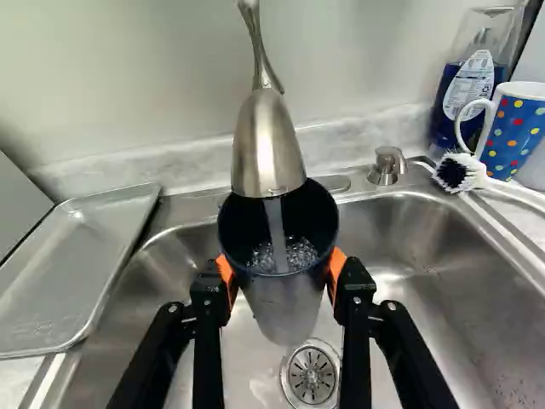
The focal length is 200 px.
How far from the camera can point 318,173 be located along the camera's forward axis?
0.445 metres

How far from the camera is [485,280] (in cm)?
28.3

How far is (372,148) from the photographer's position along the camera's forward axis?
441mm

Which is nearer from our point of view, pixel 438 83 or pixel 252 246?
pixel 252 246

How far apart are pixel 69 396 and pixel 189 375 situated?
0.678ft

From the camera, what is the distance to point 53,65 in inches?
12.58

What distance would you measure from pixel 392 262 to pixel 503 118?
30.3 cm

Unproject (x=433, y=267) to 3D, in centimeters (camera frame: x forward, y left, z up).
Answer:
(37.7, -28.4, -10.4)

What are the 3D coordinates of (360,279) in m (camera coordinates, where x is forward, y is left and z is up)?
(0.129, -0.051, -0.043)

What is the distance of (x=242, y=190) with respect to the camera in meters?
0.128

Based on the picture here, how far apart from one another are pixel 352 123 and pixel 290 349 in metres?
0.464

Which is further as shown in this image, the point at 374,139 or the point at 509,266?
the point at 374,139

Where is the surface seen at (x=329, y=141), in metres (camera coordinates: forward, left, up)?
(0.425, -0.102, 0.147)

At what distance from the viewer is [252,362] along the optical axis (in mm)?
389

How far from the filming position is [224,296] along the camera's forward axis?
131 millimetres

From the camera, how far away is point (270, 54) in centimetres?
34.2

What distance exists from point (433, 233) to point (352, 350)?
353 mm

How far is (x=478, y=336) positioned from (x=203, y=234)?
1.558 feet

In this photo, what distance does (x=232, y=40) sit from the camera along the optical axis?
0.325 metres

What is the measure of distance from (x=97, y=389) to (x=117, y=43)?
1.611 ft

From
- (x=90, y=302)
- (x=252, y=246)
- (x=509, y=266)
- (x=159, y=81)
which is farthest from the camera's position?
(x=159, y=81)

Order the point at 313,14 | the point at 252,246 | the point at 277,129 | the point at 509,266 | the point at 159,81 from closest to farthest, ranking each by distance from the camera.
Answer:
1. the point at 277,129
2. the point at 252,246
3. the point at 509,266
4. the point at 313,14
5. the point at 159,81
